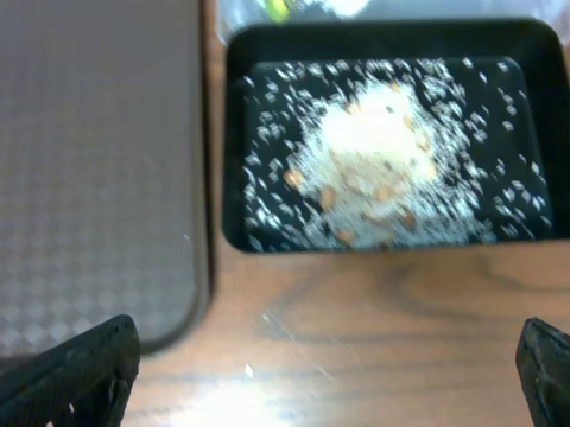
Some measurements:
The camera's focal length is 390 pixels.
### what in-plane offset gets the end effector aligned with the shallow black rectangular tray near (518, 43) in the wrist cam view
Right: 16.6 centimeters and up: 6.7 centimeters.

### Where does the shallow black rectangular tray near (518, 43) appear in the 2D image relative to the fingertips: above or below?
Above.

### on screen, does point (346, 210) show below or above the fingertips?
Above.

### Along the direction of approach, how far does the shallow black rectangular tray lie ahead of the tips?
28.8 centimeters.

